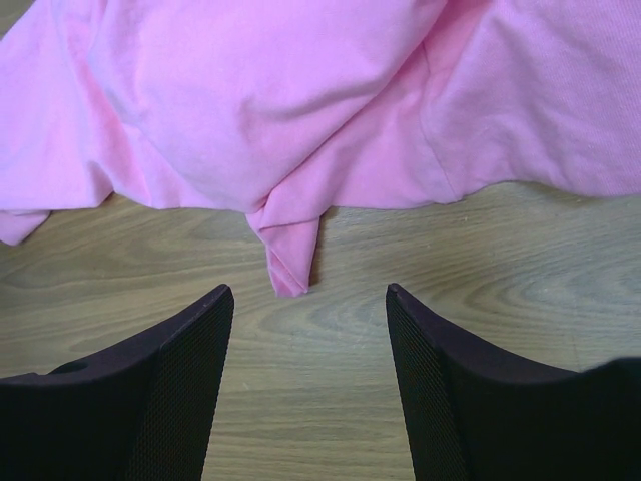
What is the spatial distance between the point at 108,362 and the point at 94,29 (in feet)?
0.764

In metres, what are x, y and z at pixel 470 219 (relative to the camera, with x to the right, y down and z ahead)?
(0.074, -0.011, 0.198)

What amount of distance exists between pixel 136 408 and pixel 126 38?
195 millimetres

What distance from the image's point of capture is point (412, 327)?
0.110m

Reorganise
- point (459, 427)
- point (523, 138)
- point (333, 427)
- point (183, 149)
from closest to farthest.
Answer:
point (459, 427) → point (523, 138) → point (183, 149) → point (333, 427)

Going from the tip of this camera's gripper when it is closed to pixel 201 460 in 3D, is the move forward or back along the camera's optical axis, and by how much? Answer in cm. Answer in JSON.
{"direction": "back", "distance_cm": 3.6}

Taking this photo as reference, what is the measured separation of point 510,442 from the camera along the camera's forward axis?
56mm

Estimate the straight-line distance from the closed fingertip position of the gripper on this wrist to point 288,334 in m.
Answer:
0.104

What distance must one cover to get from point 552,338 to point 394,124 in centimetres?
13.2

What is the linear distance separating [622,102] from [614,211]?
6.7 cm

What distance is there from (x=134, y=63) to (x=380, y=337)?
0.198 m

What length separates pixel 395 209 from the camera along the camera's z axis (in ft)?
0.695

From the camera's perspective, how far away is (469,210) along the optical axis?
7.79 inches

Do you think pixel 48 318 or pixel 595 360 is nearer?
pixel 595 360

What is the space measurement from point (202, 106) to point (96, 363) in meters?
0.149

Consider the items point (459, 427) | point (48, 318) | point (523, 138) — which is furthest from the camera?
point (48, 318)

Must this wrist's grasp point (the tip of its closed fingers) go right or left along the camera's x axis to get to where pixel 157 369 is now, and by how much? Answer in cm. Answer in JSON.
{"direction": "left", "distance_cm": 3.0}

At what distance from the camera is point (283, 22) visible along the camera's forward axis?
0.178m

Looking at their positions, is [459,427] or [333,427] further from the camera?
[333,427]

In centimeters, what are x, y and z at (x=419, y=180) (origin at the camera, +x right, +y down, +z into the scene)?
(4.8, -3.1, 19.6)

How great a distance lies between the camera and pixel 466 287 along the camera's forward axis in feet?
0.665

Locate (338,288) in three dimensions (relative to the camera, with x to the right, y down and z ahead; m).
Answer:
(0.009, 0.026, 0.229)

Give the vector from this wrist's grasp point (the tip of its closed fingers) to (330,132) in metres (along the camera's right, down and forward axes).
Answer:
(0.009, -0.074, 0.044)

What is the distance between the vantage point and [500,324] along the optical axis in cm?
19.9

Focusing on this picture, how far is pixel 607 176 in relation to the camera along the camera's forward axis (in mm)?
141

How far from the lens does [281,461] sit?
0.848ft

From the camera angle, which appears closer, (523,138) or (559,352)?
(523,138)
